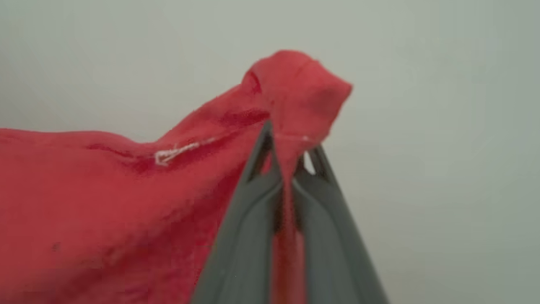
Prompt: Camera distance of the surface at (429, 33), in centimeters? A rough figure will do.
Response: 30 cm.

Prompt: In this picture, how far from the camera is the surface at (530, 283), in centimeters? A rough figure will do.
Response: 34 cm.

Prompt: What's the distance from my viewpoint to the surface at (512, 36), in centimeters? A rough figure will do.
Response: 29 cm.

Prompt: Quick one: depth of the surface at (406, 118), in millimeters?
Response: 332 mm.

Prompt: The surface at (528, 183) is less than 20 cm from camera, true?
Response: No.

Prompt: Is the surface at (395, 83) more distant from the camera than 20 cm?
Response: Yes.

